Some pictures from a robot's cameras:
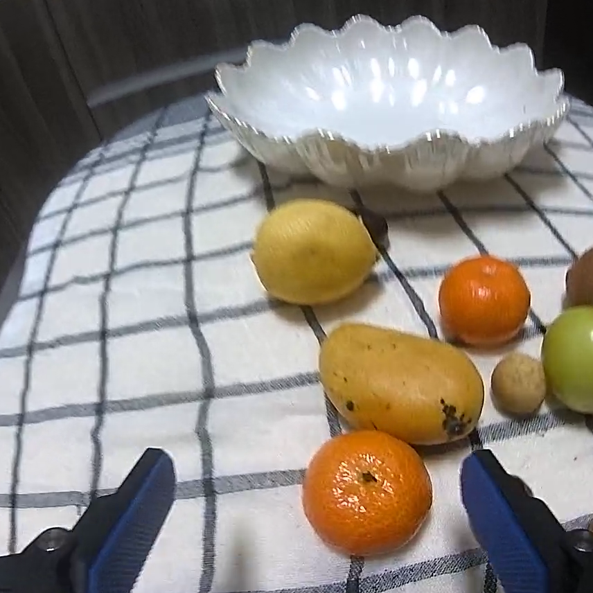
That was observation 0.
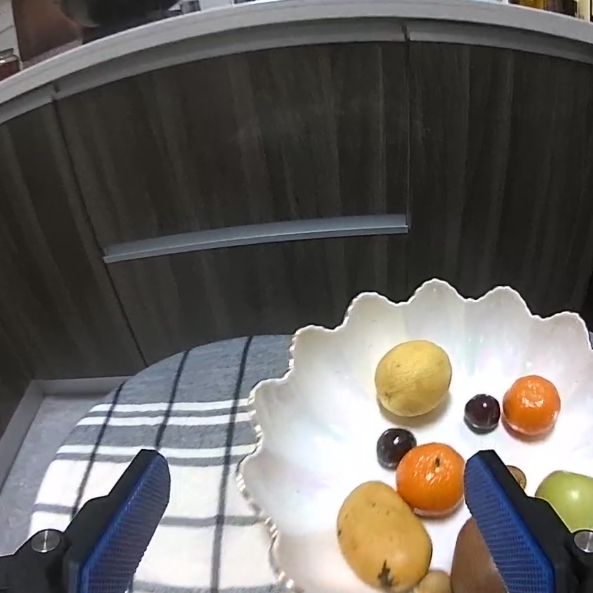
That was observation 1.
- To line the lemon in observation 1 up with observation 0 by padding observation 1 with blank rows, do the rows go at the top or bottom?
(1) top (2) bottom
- 2
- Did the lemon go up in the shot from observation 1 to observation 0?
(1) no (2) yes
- 2
